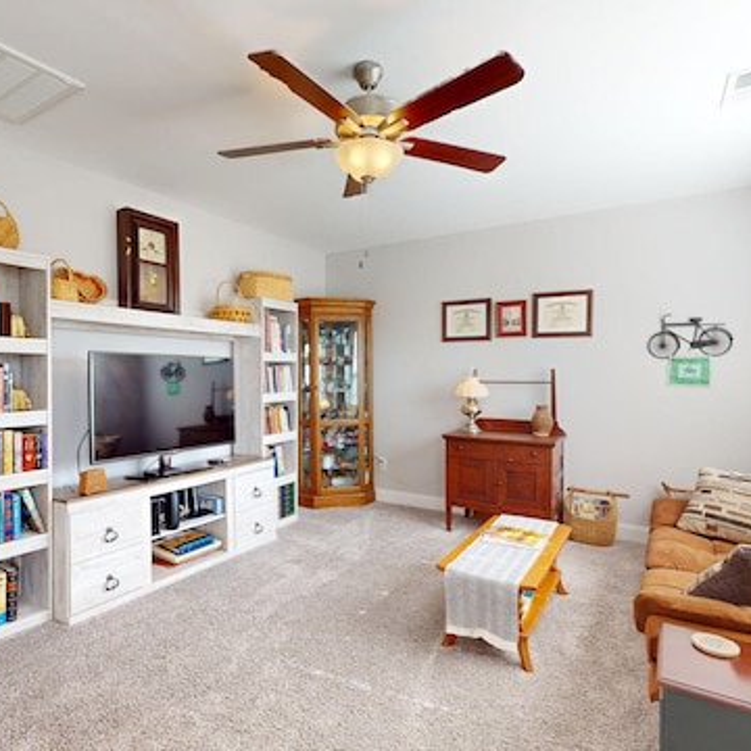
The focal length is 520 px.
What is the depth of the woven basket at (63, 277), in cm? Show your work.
Opposite edges: (63, 259), (63, 301)
Real size ≈ 22.4 cm
Size in pixels = 301 − 259 = 42 px
Distance = focal length × real size ÷ size in pixels = 520 × 22.4 ÷ 42 = 277.3 cm
